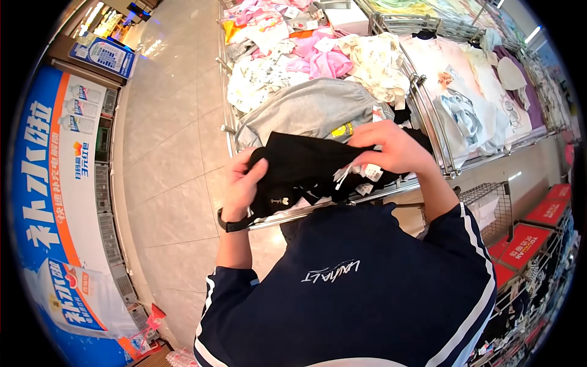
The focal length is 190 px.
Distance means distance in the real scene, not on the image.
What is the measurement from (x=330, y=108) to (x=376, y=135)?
362 millimetres

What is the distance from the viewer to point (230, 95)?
67.5 cm

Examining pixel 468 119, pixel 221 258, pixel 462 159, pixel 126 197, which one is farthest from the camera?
pixel 126 197

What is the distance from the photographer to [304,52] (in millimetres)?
595

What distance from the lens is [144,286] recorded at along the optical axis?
1929mm

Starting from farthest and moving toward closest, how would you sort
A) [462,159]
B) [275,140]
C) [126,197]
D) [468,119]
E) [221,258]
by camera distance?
[126,197]
[462,159]
[468,119]
[221,258]
[275,140]

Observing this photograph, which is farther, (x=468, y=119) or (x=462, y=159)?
(x=462, y=159)

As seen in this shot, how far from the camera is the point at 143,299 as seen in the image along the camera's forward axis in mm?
1894

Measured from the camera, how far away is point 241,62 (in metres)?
0.673

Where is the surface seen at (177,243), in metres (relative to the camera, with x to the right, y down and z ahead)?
(-1.386, 0.640, 1.724)

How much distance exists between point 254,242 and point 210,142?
3.438ft

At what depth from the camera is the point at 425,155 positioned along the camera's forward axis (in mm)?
239

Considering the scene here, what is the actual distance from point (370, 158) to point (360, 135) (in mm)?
39

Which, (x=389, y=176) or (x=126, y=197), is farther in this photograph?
(x=126, y=197)

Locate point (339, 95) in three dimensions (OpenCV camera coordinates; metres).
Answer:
(0.127, -0.300, 0.555)

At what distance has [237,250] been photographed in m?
0.358

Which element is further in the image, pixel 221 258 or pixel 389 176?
pixel 389 176

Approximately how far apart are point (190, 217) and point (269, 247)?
86.4cm

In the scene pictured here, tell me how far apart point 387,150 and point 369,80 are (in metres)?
0.449

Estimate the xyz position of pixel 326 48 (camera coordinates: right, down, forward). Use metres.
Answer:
(0.108, -0.566, 0.610)

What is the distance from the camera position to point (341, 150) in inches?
10.54

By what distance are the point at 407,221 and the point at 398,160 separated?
1562mm

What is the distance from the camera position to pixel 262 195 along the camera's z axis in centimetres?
71.0
